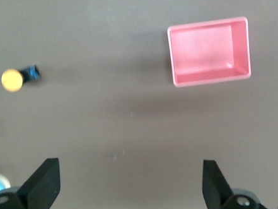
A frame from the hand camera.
to reach the yellow button @ (13, 79) the gripper should move how much each direction in its frame
Answer in a sentence.
Your fingertips get to the yellow button @ (13, 79) if you move the hand 24.3 cm left, 2.1 cm up and 29.7 cm forward.
